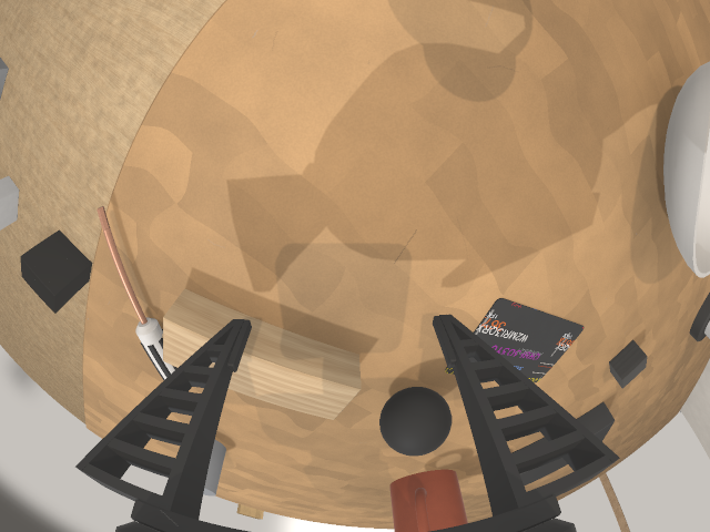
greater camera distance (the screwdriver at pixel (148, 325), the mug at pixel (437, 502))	the mug
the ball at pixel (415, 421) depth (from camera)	120 millimeters
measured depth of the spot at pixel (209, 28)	64 millimeters
